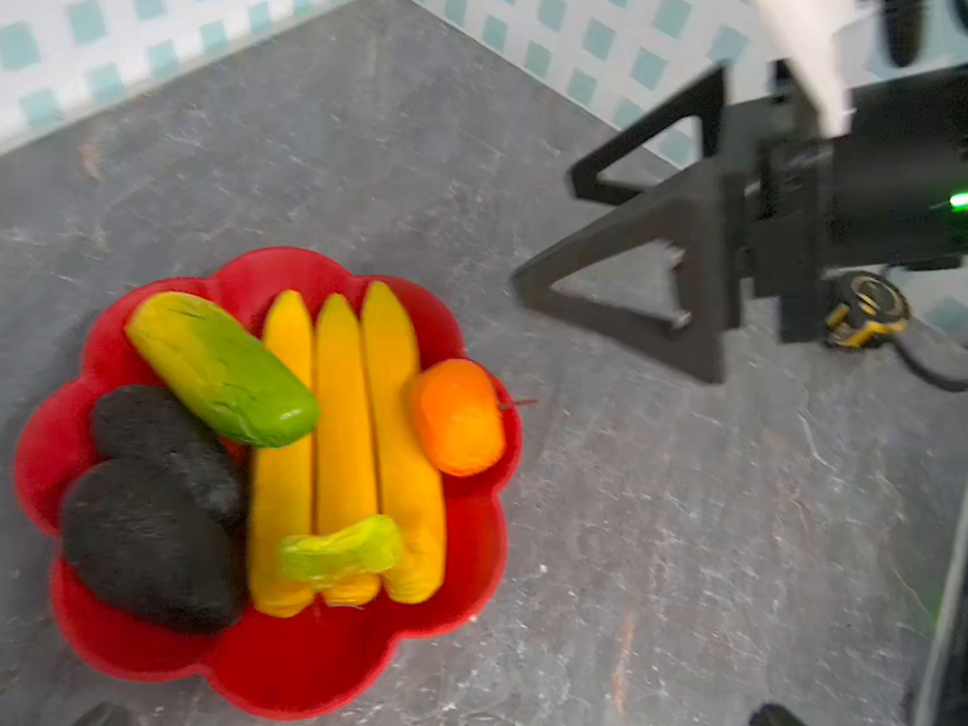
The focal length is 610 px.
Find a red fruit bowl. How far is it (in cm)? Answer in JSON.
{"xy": [308, 673], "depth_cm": 27.4}
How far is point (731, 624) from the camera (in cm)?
36.2
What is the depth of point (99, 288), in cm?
40.9
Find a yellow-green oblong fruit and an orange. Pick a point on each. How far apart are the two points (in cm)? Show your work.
Yellow-green oblong fruit: pixel (228, 369), depth ≈ 30.4 cm
Orange: pixel (458, 414), depth ≈ 31.7 cm
Gap across the image ≈ 11.8 cm
Depth gap = 31.7 - 30.4 = 1.3 cm
Distance = √(gap across the image² + depth gap²) = √(11.8² + 1.3²) = 11.9 cm
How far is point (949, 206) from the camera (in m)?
0.183
